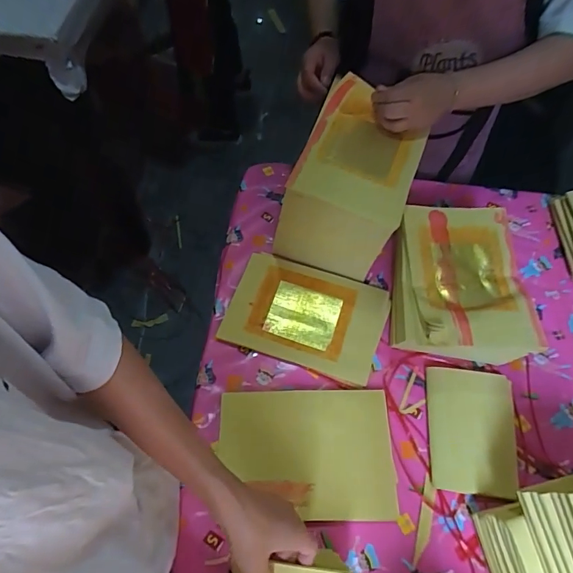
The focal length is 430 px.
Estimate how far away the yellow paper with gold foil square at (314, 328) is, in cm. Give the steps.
Endpoints: (234, 292), (378, 342)
True size: about 23.8 cm
Size in pixels = sqrt((378 - 234)^2 + (342 - 292)^2) = 152 px
Distance from the camera = focal length * true size / size in pixels = 430 * 23.8 / 152 = 67.3 cm
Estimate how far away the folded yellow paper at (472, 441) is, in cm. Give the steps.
Endpoints: (464, 369), (472, 494)
True size: about 17.0 cm
Size in pixels = sqrt((472 - 464)^2 + (494 - 369)^2) = 125 px
Distance from the camera = focal length * true size / size in pixels = 430 * 17.0 / 125 = 58.5 cm
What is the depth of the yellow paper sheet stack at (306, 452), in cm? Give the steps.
Endpoints: (214, 450), (392, 450)
True size: about 23.5 cm
Size in pixels = 392 - 214 = 178 px
Distance from the camera = focal length * true size / size in pixels = 430 * 23.5 / 178 = 56.8 cm
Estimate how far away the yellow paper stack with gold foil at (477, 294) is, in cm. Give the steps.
Endpoints: (468, 207), (468, 361)
True size: about 22.8 cm
Size in pixels = 361 - 207 = 154 px
Distance from the camera = focal length * true size / size in pixels = 430 * 22.8 / 154 = 63.7 cm
